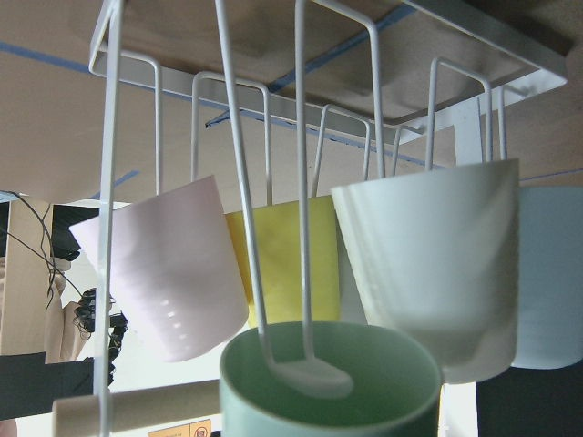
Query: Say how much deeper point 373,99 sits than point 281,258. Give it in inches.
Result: approximately 2.2 in
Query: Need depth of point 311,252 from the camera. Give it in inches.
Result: approximately 9.6 in
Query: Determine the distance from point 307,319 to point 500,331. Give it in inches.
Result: approximately 2.8 in
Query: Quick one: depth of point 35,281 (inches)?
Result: approximately 43.9 in
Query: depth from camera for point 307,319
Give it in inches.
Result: approximately 6.2 in
